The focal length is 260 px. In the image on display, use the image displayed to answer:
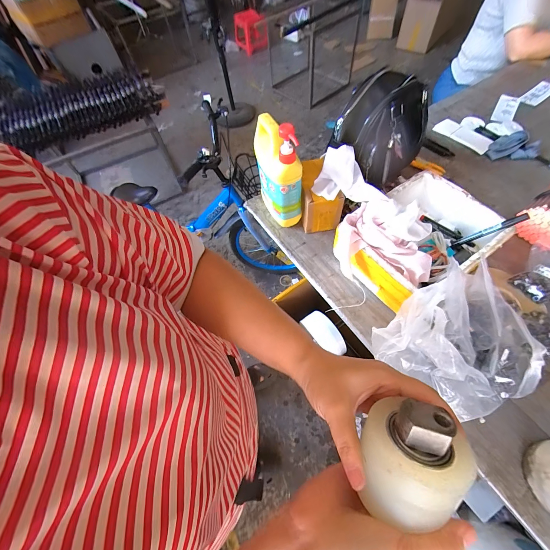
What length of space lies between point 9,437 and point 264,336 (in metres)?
0.188

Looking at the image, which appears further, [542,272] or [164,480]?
[542,272]

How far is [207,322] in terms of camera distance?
310mm

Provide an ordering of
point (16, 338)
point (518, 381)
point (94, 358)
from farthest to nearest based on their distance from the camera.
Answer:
point (518, 381)
point (94, 358)
point (16, 338)

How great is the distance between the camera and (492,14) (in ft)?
3.647

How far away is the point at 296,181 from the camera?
0.551 m

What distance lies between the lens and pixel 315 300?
0.998 m

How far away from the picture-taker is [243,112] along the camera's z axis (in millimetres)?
2109

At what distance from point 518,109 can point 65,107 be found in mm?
2034

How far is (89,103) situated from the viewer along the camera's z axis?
4.679ft

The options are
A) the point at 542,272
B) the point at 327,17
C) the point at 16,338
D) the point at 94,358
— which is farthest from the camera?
the point at 327,17

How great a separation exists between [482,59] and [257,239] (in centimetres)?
131.3

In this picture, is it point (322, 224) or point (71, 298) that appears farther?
point (322, 224)

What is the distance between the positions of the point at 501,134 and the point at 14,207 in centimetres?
113.6

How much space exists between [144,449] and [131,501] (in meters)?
0.027

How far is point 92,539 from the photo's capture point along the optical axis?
0.455ft

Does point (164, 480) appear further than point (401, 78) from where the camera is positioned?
No

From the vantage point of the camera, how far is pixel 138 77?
5.201ft

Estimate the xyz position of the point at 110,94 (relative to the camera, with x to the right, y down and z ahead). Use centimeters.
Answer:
(-90.1, -98.9, 148.8)

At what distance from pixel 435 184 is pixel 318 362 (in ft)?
1.888

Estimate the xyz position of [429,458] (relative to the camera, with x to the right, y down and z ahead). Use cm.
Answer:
(10.2, 12.1, 16.4)

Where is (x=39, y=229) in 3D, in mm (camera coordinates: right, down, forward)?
(-149, -28, 168)

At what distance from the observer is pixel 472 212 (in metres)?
0.569
